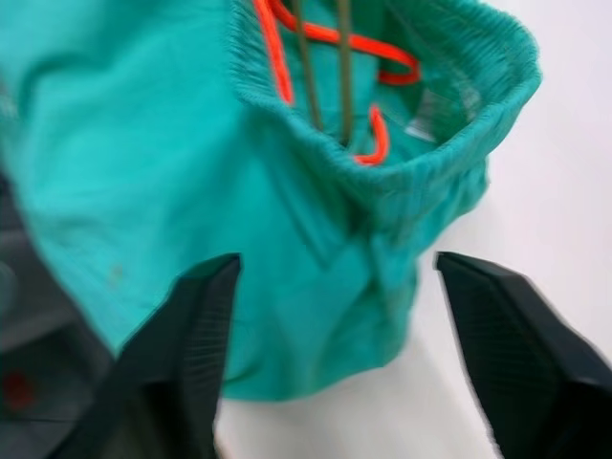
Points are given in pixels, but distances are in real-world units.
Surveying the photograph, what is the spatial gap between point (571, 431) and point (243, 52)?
0.135 metres

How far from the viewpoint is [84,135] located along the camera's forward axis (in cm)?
15.2

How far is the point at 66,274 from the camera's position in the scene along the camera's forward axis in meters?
0.157

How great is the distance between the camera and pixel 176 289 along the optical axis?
0.254 ft

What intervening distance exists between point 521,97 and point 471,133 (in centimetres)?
2.3

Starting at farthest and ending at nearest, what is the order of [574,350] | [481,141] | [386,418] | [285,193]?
[386,418]
[285,193]
[481,141]
[574,350]

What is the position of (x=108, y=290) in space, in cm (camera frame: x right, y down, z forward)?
(-7.9, 2.5, 15.5)

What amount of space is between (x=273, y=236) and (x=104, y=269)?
2.81 inches

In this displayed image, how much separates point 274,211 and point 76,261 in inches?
3.37

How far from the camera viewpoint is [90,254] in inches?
6.05

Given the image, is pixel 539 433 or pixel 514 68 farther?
pixel 514 68

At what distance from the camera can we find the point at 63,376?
84.6 centimetres

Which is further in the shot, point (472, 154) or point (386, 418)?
point (386, 418)

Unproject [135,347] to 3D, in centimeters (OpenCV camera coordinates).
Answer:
(-2.8, 2.0, 6.4)

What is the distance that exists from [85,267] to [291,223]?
0.088 m

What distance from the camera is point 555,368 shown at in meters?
0.061

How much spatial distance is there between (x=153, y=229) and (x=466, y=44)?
0.132m

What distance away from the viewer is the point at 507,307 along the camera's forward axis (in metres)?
0.072

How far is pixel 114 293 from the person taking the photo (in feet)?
0.506

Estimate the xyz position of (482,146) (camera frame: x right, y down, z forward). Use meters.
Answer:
(0.050, -0.023, 0.103)

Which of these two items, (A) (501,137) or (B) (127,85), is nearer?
(A) (501,137)

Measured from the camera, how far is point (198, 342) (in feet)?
0.225

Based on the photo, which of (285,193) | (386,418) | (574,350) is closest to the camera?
(574,350)
